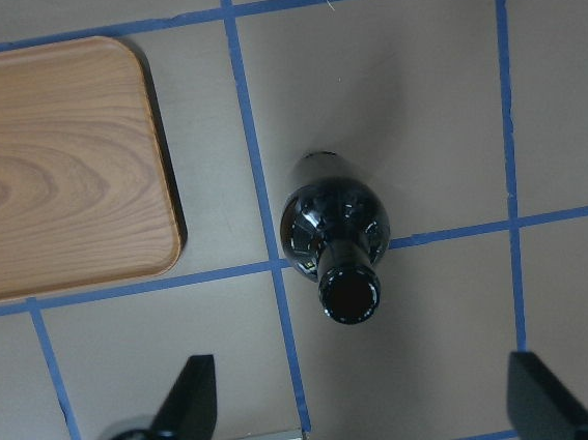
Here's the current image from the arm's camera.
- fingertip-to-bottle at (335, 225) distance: 0.135 m.
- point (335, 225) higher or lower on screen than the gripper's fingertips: Higher.
